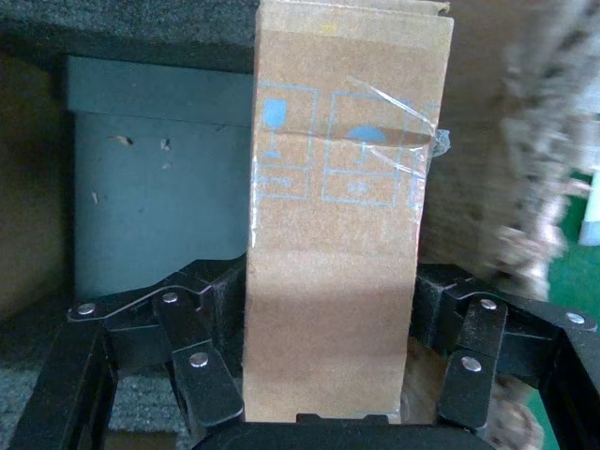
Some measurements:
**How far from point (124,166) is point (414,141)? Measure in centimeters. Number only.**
33.7

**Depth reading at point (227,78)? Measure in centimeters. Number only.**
36.5

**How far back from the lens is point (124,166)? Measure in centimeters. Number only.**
38.8

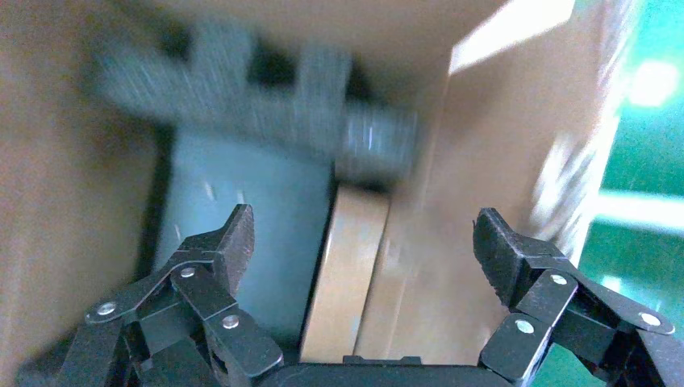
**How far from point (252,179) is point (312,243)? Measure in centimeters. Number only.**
10.2

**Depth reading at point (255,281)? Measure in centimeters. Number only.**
41.8

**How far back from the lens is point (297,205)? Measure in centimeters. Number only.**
40.9

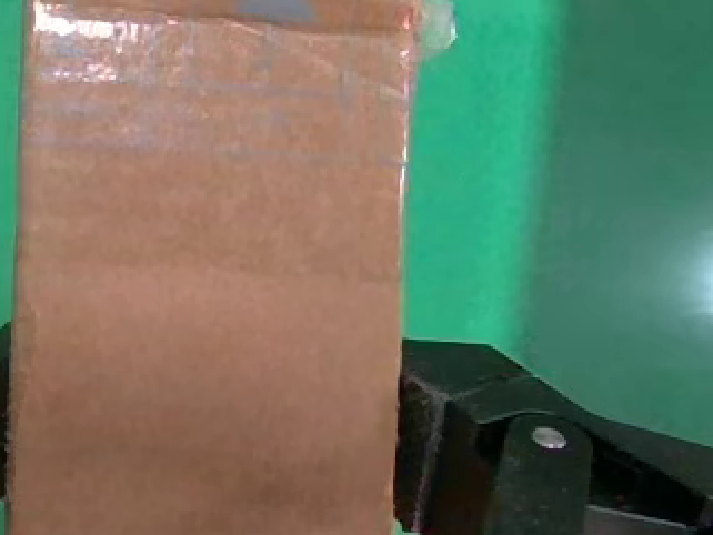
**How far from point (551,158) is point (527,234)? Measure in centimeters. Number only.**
4.7

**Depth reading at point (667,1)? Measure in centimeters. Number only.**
62.0

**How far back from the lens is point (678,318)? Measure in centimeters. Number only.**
62.0

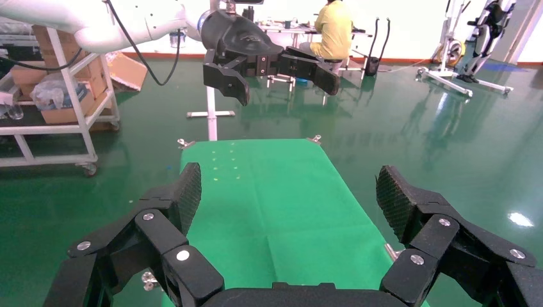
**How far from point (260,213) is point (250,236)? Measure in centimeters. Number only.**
8.8

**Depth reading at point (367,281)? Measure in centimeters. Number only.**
65.6

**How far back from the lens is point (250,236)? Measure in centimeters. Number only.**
75.2

